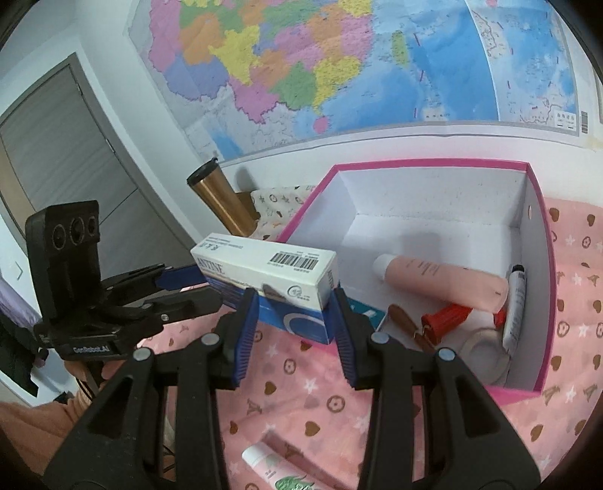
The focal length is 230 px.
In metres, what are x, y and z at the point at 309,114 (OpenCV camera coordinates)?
(0.028, -0.203, 0.346)

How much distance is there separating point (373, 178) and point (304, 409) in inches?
12.59

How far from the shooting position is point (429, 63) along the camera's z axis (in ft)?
0.578

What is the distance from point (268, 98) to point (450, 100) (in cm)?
30.3

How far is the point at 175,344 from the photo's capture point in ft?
1.214

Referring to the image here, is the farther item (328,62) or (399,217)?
(399,217)

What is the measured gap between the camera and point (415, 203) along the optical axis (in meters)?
0.306

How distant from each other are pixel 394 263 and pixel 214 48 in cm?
49.5

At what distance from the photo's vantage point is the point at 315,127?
36.1 cm

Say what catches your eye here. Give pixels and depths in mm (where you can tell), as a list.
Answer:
- white tube (514, 313)
- medicine box (264, 264): 121 mm
- pink tube (275, 471)
- pink bottle (441, 281): 201 mm
- gold tumbler (222, 207): 504 mm
- pink storage box (430, 162): 245 mm

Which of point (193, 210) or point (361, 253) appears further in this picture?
point (193, 210)

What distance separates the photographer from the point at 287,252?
0.125m

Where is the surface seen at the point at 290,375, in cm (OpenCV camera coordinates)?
(-0.3, 17.1, 24.9)

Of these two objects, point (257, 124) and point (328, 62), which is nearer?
point (328, 62)

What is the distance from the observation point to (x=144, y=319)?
10.9 cm

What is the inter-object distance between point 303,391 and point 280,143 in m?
0.426

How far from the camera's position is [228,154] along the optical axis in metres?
0.582

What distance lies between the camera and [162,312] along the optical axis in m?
0.118
